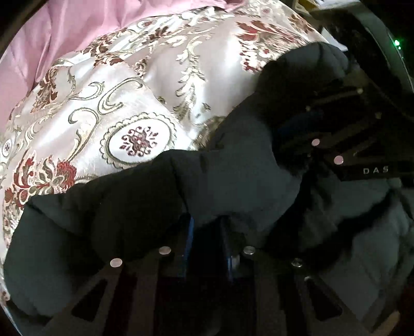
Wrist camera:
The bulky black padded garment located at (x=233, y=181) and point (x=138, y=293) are 9.5 cm apart.
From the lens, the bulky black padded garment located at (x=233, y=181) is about 11.7 cm away.
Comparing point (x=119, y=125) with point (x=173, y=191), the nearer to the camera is point (x=173, y=191).
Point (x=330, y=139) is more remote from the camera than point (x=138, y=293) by 4.2 cm.
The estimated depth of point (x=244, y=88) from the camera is 15.5 cm.
